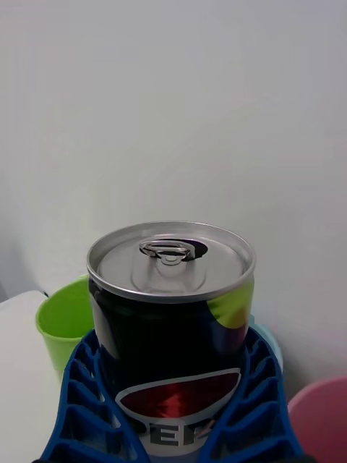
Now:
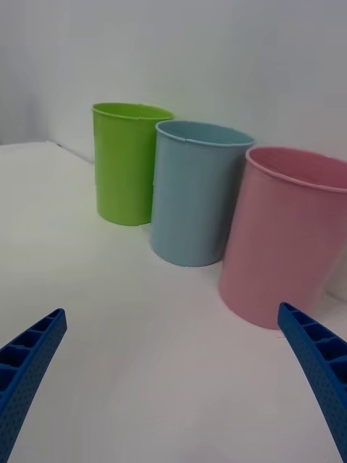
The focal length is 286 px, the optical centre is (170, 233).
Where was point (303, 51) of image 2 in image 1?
[318, 217]
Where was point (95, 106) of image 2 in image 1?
[42, 308]
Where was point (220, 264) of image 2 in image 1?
out of view
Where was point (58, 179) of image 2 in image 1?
[34, 364]
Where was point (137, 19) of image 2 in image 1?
[84, 176]
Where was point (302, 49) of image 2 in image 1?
[315, 214]
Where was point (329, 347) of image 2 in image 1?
on the gripper
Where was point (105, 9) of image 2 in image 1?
[52, 167]
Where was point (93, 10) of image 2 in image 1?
[42, 168]
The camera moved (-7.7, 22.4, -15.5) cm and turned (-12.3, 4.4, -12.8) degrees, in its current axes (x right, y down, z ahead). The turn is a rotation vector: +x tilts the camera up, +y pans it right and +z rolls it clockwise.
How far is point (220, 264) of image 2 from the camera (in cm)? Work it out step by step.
In image 1: out of view, so can't triangulate
Depth: about 53.1 cm
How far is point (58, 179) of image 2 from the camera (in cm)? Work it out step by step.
In image 1: (34, 364)
Lens distortion: small
Without the rotation = (34, 364) rotated by (12.3, -4.4, 12.8) degrees = (-3, 266)
Parallax in y = 266 - 179 = 87 px
Pixels from centre = 266 - 233 = 33 px
Depth = (focal length * move down - pixels from centre * move ahead) / parallax = (286 * 22.4 - 33 * (-15.5)) / 87 = (6406.4 - (-511.5)) / 87 = 6917.9 / 87 = 79.5 cm
